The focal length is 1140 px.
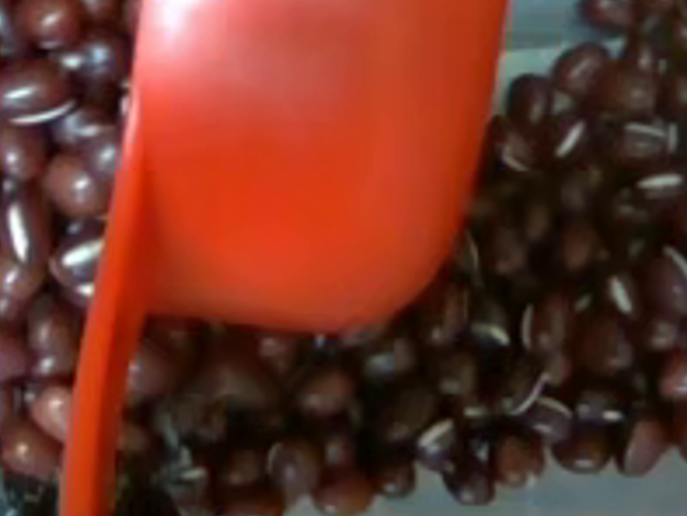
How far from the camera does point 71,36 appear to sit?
116 millimetres

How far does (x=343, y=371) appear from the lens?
0.13 m

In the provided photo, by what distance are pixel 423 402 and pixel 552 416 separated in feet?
0.05

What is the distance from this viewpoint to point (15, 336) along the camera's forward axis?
12.1 centimetres

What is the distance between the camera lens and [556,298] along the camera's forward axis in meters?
0.14

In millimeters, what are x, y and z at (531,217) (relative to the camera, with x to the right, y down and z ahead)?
(21, -5, 136)

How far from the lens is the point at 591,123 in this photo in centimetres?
13.5

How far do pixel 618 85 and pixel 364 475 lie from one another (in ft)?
0.17

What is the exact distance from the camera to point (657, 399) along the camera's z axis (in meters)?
0.14

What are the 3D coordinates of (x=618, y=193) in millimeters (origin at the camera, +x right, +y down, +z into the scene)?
(30, -8, 136)

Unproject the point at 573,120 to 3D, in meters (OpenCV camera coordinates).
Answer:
(0.025, -0.016, 0.135)

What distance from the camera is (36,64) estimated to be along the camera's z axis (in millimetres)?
116

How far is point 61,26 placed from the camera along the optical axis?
11.5cm

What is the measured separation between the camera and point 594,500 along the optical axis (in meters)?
0.17
